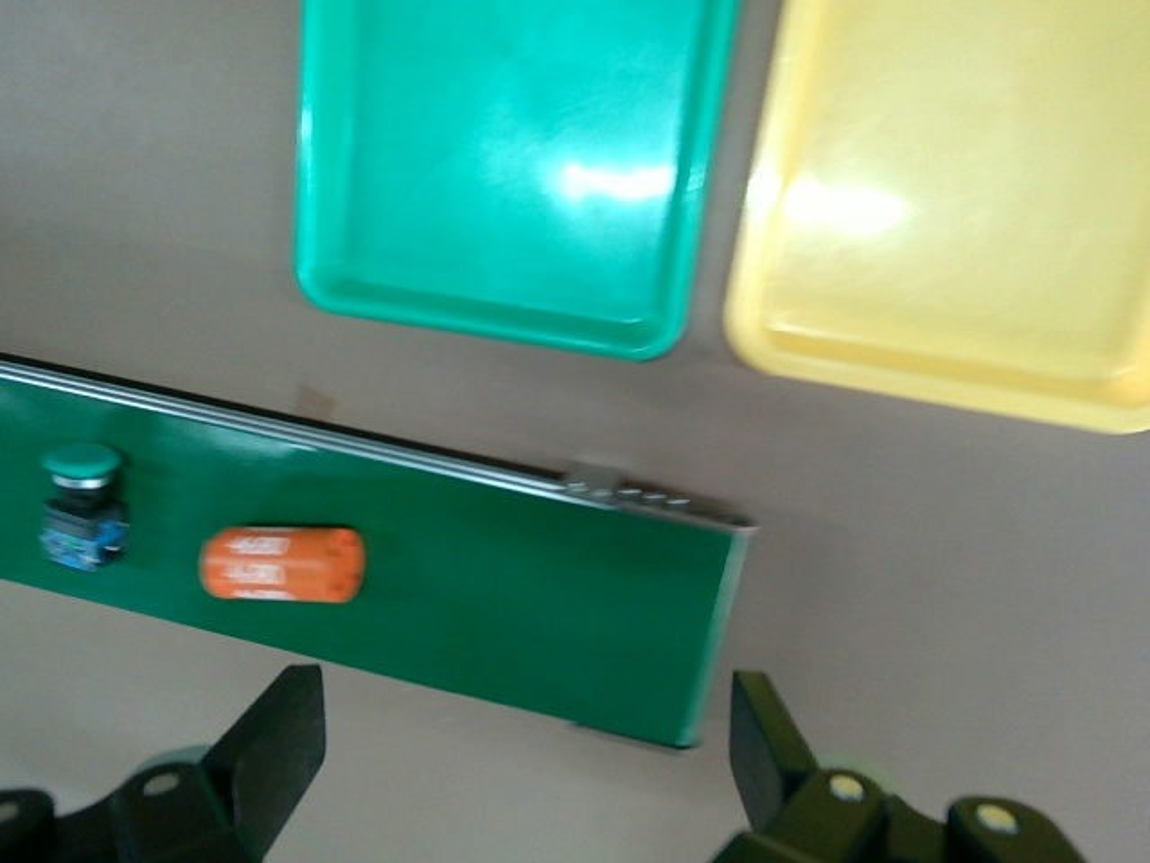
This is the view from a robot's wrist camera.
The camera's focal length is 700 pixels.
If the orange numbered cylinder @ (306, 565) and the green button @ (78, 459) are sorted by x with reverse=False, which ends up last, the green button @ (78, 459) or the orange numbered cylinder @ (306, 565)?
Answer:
The orange numbered cylinder
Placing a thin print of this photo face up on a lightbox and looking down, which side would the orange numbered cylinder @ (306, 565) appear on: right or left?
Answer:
Left
